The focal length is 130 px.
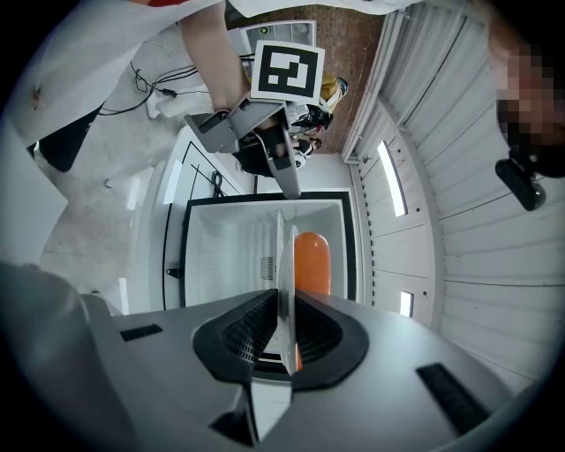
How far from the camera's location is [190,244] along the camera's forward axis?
12.85 inches

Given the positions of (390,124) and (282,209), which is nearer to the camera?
(282,209)

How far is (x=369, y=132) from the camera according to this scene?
240.6cm

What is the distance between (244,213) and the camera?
0.381 metres

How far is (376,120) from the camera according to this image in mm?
2029

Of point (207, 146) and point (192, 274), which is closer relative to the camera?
point (207, 146)

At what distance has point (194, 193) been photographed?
16.27 inches

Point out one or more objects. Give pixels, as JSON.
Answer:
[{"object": "food", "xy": [311, 259]}, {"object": "plate", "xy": [284, 256]}]

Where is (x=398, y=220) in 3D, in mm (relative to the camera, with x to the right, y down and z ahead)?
(1987, -69, 1883)

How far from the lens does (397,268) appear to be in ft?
6.110

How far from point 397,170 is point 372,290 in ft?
8.654

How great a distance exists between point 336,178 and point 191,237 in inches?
149.62

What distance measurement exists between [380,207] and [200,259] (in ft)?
10.293

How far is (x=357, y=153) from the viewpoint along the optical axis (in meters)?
3.154

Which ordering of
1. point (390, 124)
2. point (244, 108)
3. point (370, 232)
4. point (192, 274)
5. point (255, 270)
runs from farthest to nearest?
1. point (370, 232)
2. point (390, 124)
3. point (255, 270)
4. point (192, 274)
5. point (244, 108)

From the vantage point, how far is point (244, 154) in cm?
19.8

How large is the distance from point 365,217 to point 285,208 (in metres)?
3.384

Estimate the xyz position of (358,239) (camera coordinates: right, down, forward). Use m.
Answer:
(1.855, 0.381, 3.020)
